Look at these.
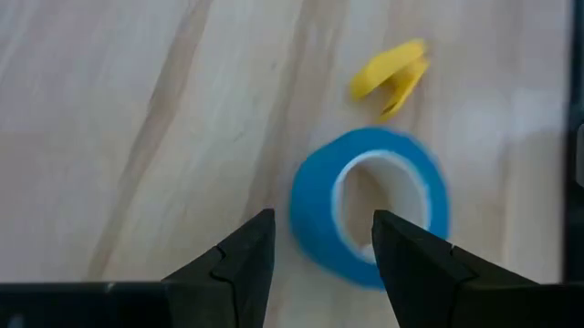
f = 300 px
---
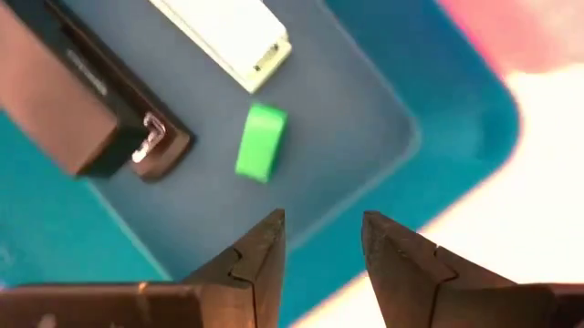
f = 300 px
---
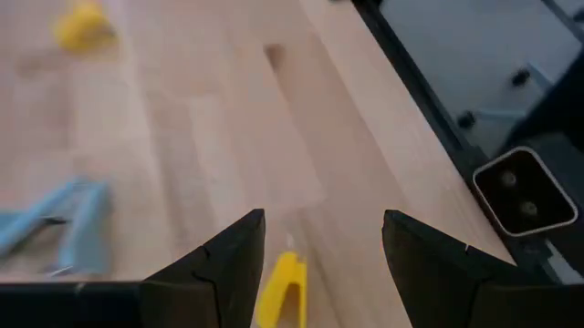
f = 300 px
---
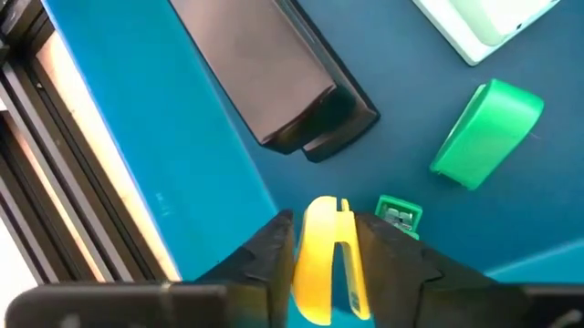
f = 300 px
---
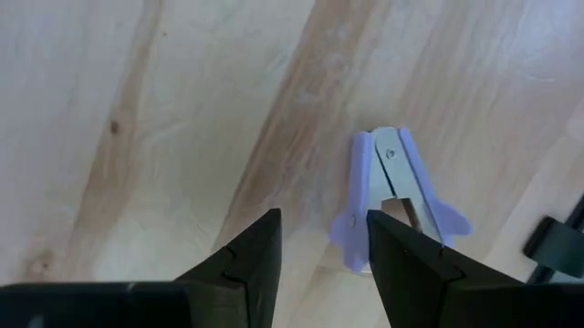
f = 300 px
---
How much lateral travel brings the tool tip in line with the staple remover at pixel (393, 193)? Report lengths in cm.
Measured left/right from the fingertips, the staple remover at pixel (393, 193) sits 2.7cm right.

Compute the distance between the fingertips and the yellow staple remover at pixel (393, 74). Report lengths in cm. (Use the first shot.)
The separation between the fingertips and the yellow staple remover at pixel (393, 74) measures 7.5cm.

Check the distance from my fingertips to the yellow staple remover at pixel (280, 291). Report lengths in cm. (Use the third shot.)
The yellow staple remover at pixel (280, 291) lies roughly 6.2cm from the fingertips.

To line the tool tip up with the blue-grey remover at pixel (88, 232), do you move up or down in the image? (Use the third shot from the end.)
Going by the hand-eye camera, the hand must shift toward the blue-grey remover at pixel (88, 232) down.

